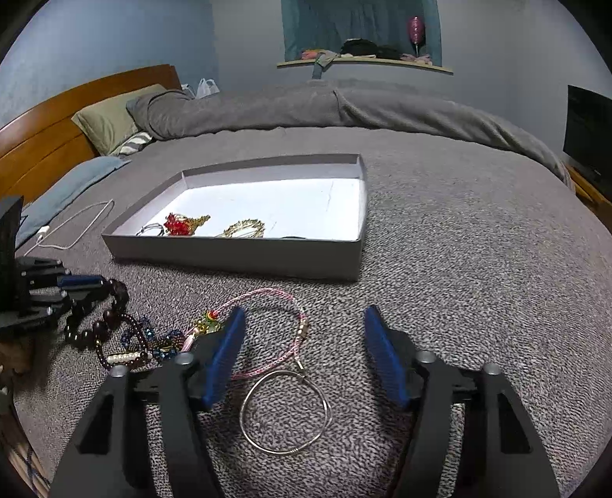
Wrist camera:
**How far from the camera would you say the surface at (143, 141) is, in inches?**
It's roughly 34.9 inches from the lens.

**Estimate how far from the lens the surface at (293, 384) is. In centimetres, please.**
Somewhere near 11.1 centimetres.

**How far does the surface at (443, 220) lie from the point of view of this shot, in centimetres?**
Depth: 21.8 centimetres.

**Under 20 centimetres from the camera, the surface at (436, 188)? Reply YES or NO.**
NO

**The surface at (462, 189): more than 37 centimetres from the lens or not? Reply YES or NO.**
NO

